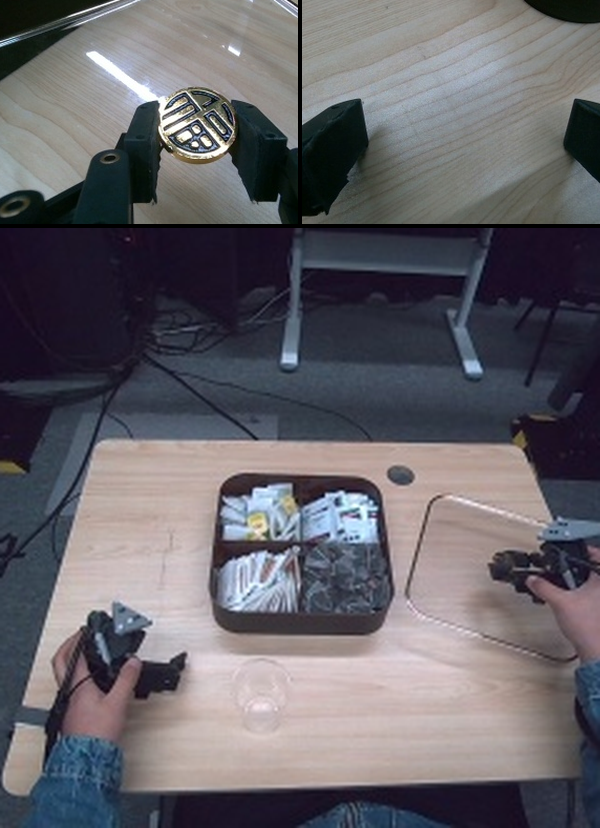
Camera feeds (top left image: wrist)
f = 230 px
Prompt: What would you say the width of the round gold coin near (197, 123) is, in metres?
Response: 0.028 metres

